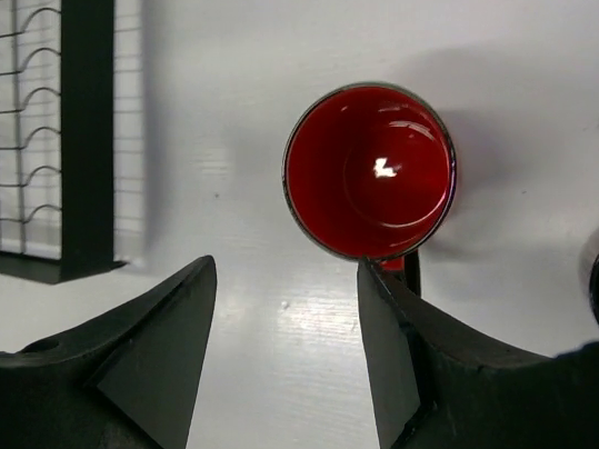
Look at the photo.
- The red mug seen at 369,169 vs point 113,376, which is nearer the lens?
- Point 113,376
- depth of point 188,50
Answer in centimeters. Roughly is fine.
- About 35 cm
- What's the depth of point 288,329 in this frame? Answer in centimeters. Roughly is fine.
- About 33 cm
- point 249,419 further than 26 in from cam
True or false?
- False
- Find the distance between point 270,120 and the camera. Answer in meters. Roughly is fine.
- About 0.32 m
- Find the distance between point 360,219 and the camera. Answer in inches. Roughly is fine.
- About 11 in
